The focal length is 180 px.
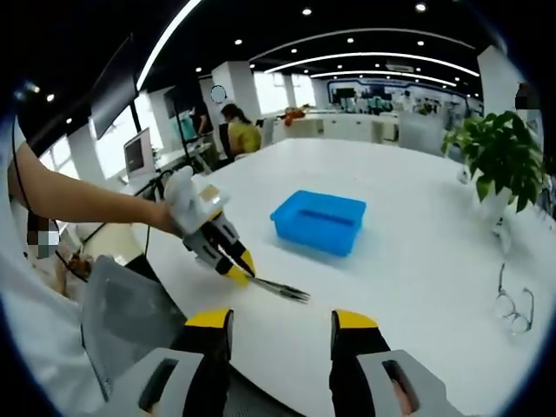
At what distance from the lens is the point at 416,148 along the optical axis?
3.738 feet

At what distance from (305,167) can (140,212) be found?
606 millimetres

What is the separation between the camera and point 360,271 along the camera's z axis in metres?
0.28

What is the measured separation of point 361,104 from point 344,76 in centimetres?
144.3

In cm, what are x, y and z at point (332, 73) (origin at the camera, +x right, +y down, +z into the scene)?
(167.6, -475.2, 428.9)

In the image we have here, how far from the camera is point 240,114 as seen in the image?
1707 mm

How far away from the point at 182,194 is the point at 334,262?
261 millimetres

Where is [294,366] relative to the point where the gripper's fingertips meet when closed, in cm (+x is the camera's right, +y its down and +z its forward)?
(1.4, 12.1, 5.4)

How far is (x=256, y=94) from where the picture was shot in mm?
3599

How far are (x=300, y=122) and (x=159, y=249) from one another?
309.1cm

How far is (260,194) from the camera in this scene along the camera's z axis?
1.874ft

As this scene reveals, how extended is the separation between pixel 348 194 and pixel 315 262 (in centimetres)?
26.0

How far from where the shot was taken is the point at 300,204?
43.7cm

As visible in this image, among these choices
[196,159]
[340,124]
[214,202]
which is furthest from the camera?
[340,124]

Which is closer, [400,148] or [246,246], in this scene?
[246,246]

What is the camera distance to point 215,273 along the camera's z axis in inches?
13.16

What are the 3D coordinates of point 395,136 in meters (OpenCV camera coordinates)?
(2.781, -2.042, 3.437)

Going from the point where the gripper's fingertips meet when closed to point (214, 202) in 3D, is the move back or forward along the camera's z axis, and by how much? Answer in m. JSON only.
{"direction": "forward", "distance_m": 0.103}

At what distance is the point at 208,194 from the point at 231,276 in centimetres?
13.5

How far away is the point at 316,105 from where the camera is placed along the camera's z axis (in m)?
5.12

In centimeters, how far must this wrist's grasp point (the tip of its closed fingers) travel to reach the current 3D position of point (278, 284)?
17.2

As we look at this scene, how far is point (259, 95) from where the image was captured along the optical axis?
4.27 metres

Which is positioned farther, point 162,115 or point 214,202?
point 162,115

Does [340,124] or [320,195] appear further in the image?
[340,124]

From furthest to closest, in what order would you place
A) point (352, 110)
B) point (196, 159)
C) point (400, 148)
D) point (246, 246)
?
point (352, 110) > point (196, 159) > point (400, 148) > point (246, 246)

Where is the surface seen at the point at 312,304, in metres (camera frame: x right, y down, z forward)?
(0.048, 0.123, 0.252)

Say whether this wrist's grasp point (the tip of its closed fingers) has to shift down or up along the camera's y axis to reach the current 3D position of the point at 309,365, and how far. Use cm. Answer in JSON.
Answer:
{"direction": "down", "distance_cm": 11.9}
